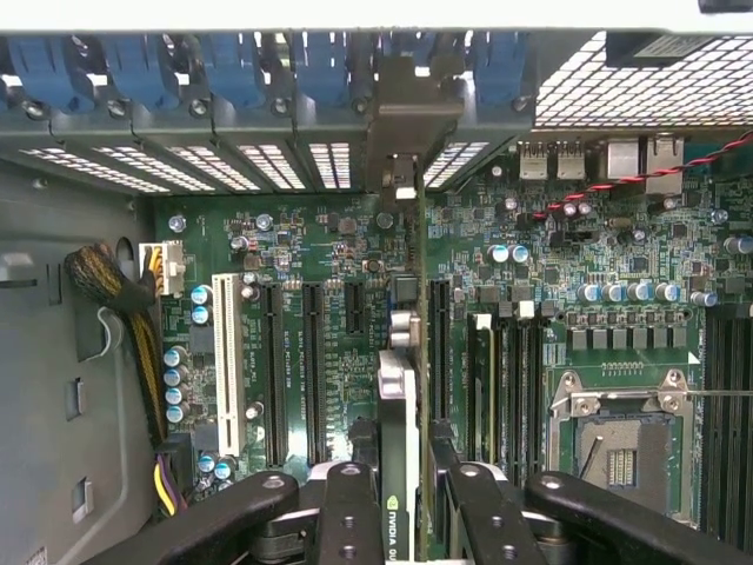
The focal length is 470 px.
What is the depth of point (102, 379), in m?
0.187
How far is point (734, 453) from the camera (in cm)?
24.0
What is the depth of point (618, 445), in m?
0.236
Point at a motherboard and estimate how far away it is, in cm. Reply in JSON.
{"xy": [568, 352], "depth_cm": 23.4}
